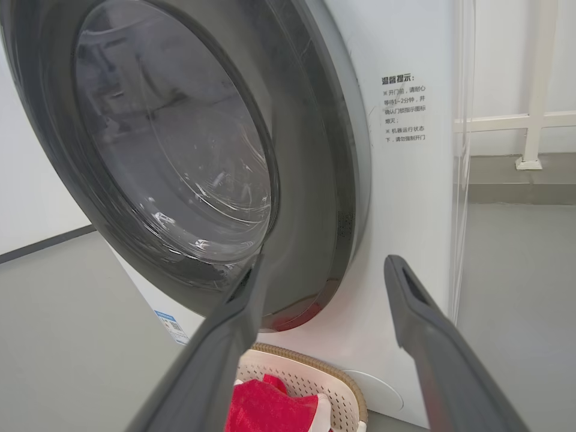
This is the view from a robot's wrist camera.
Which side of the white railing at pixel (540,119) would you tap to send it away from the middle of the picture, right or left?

Left.

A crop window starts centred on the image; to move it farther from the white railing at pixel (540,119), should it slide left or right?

Left.

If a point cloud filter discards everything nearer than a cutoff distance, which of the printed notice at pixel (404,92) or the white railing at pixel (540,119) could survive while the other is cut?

The white railing.

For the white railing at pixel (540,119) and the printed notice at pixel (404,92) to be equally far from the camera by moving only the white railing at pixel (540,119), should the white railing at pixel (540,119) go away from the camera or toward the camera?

Toward the camera.

